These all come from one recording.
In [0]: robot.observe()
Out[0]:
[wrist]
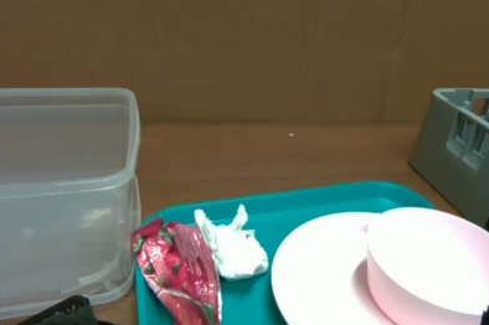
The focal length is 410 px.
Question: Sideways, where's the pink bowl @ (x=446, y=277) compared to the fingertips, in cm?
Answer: right: 13.8

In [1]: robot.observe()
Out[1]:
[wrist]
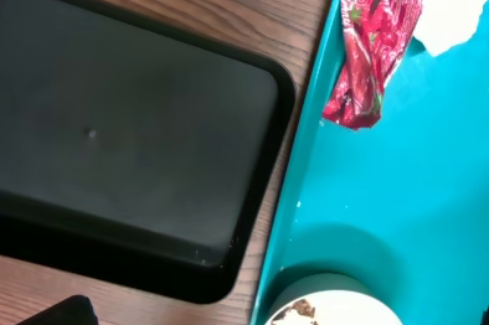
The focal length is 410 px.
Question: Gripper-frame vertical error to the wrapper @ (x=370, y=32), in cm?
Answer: up: 4.0

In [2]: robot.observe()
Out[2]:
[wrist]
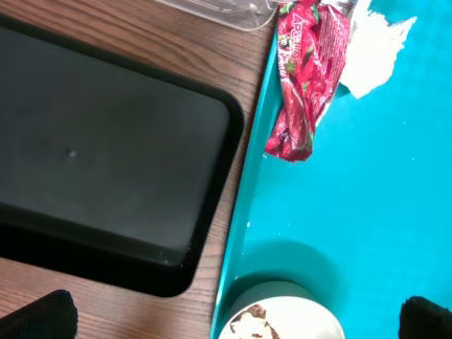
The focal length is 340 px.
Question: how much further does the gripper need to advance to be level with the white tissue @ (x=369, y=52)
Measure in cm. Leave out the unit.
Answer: 20.8

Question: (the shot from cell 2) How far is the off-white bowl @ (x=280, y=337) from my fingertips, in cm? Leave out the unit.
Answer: 28.2

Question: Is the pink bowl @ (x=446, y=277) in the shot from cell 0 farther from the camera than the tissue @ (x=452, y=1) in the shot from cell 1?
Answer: yes

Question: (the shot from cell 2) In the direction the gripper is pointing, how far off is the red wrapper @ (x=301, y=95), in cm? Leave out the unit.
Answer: 20.4

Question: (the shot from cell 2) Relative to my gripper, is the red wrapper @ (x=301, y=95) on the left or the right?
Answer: right

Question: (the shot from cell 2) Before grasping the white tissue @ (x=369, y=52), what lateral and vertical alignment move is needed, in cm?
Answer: right: 10.0 / up: 5.2

